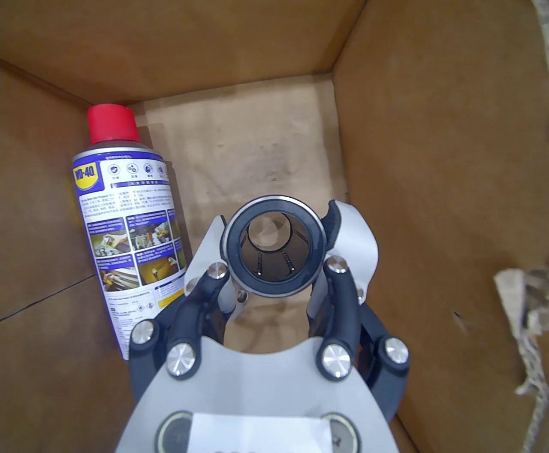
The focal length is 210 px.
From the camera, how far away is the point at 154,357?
0.064 metres

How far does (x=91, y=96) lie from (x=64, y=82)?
0.080ft

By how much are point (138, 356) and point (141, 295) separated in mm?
86

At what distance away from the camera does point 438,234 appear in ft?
0.300

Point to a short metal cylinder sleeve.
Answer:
(275, 245)

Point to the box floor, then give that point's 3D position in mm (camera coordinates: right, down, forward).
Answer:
[257,141], at (-9, -71, 187)

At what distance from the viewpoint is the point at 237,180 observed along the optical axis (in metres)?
0.191

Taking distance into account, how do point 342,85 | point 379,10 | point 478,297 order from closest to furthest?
point 478,297
point 379,10
point 342,85

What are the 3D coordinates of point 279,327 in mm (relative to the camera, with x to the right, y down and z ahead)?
(12, 111, 206)

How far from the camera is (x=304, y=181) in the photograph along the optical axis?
19.1 centimetres

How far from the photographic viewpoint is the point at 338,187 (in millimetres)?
191

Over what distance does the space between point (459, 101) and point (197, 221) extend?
0.632 ft

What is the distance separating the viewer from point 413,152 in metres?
0.098

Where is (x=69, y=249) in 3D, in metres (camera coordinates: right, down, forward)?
(-0.139, 0.021, 0.137)

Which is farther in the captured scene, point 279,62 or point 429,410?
point 279,62

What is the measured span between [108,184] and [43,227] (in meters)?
0.049

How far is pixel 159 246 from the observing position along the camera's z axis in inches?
5.72

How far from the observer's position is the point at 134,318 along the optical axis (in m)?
0.138

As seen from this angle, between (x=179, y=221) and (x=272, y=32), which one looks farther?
(x=179, y=221)
